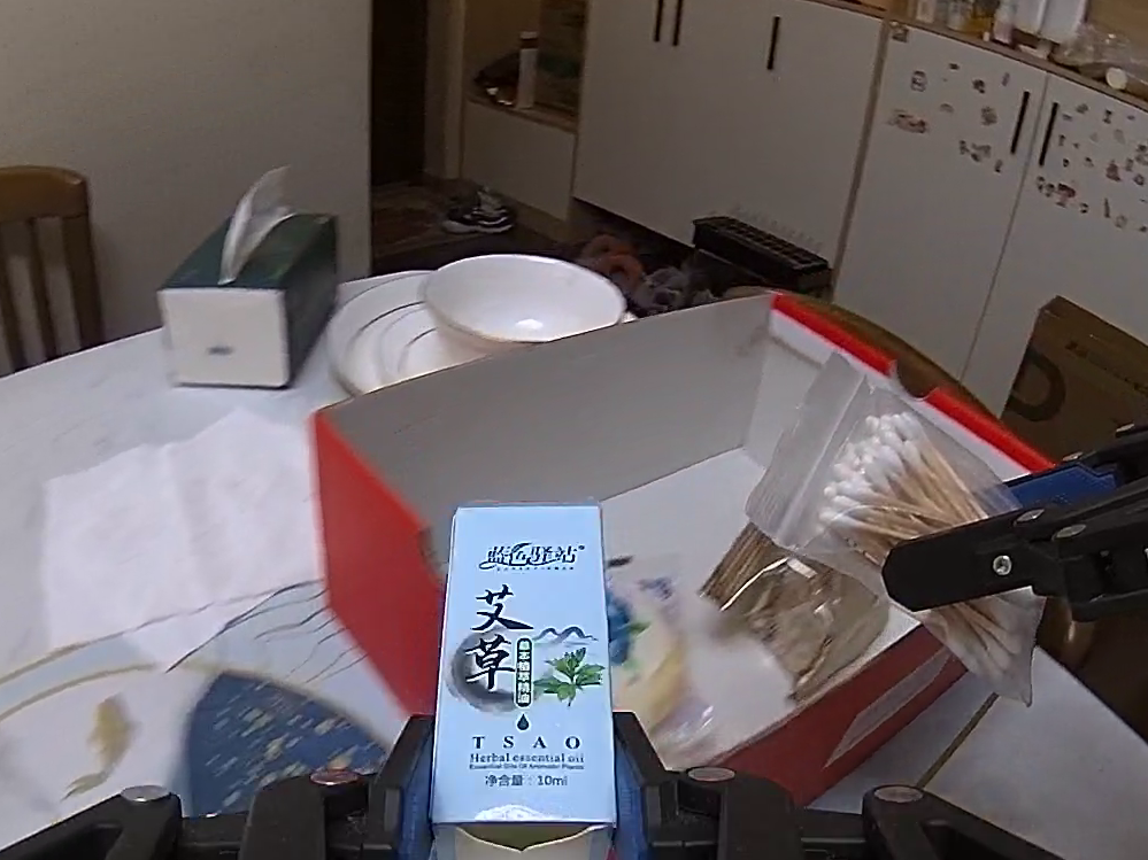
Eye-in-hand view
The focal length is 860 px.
The pale blue herbal oil box width (millimeters)? Return JSON.
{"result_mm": 29}

Which has the lower depth value, the white napkin at (162, 540) or the pale blue herbal oil box? Return JSON.
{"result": "pale blue herbal oil box"}

